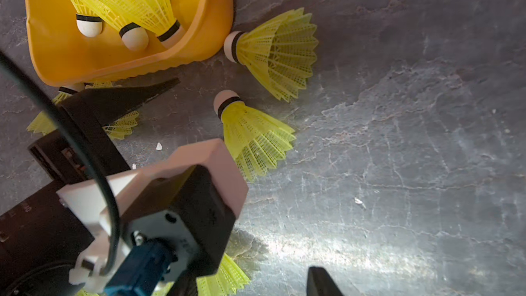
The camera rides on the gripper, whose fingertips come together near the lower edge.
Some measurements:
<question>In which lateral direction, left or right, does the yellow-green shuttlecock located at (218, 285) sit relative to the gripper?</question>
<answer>Left</answer>
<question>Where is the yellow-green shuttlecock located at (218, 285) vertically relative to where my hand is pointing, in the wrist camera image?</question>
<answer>12.6 centimetres down</answer>
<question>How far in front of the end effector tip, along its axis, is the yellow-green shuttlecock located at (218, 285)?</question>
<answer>8.9 centimetres</answer>
